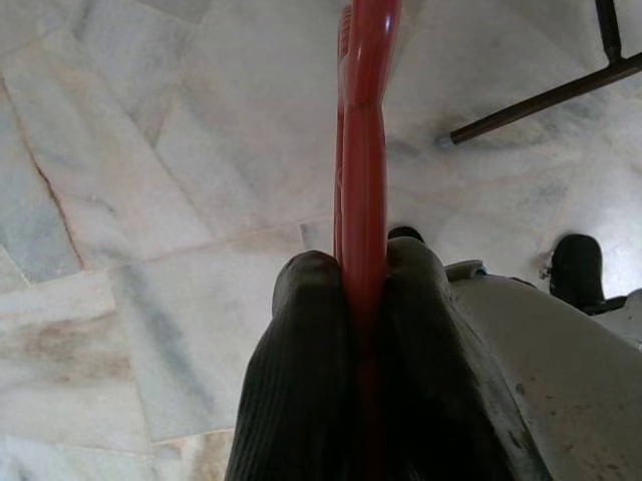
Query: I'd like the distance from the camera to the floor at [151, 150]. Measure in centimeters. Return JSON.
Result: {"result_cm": 67.0}
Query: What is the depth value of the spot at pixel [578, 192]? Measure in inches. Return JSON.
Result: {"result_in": 23.9}
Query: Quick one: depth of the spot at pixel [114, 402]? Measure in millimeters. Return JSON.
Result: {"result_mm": 703}
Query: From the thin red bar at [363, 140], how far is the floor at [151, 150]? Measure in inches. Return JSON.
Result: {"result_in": 26.6}
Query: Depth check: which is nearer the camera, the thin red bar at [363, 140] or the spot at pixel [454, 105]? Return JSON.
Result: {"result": "thin red bar at [363, 140]"}
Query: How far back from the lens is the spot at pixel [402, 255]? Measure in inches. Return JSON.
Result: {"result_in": 3.1}
